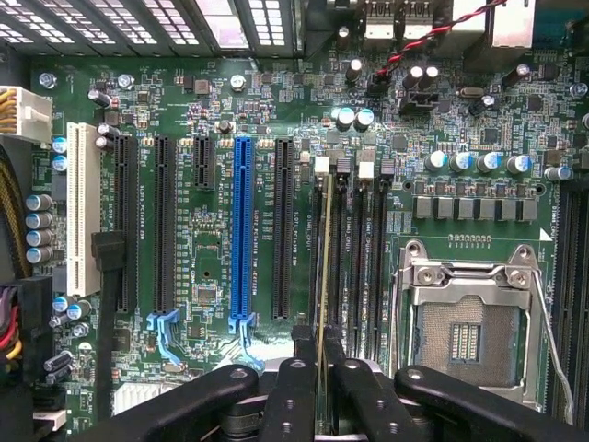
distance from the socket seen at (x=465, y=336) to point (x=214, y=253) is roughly 5.4 inches
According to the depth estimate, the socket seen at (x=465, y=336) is 7.3 inches from the camera.
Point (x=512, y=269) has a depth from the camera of 7.1 inches.
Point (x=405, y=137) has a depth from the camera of 7.3 inches.
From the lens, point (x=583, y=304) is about 7.1 inches away.
